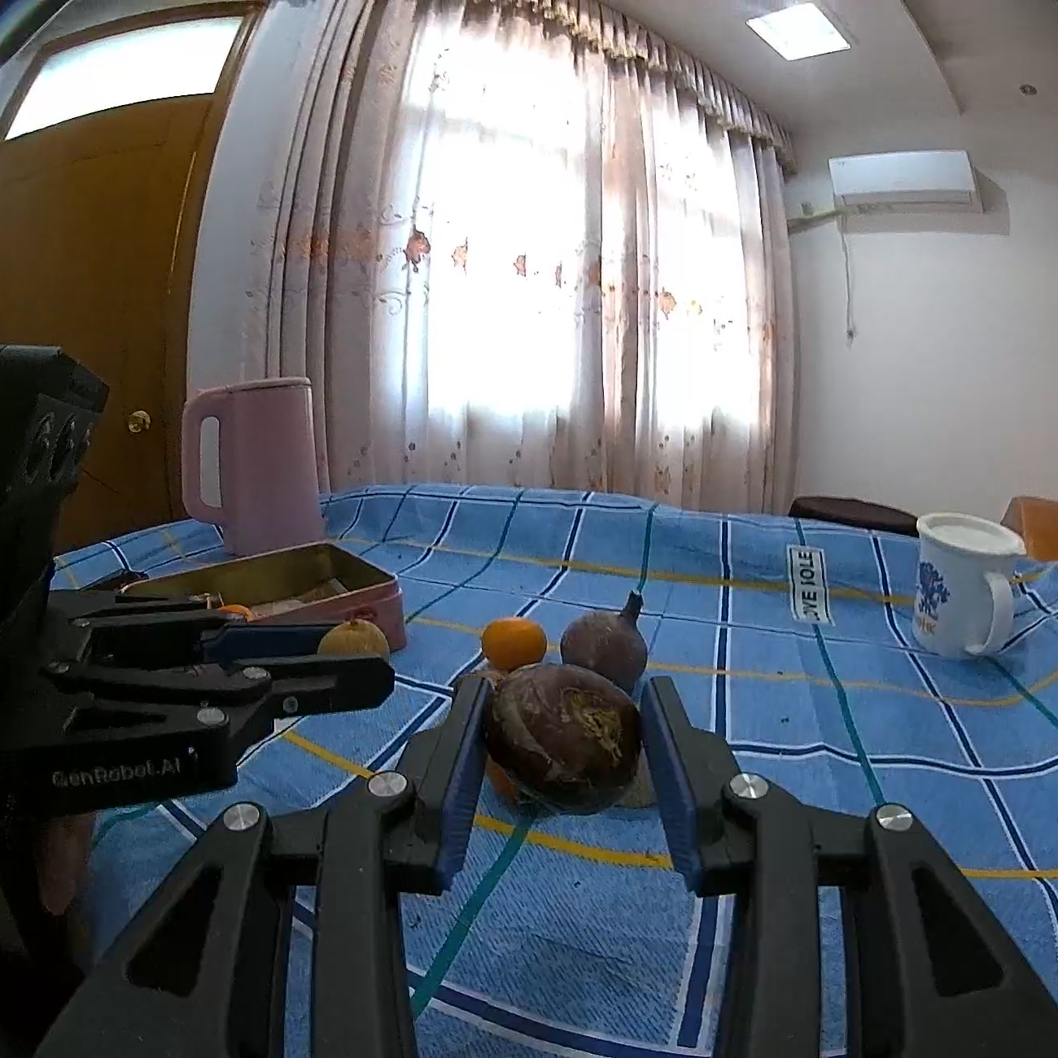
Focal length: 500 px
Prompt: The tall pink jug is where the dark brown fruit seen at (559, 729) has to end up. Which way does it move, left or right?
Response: Left.

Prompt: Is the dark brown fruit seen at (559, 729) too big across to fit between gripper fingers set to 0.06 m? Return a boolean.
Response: False

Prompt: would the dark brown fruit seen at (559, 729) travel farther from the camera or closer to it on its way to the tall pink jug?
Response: Farther.

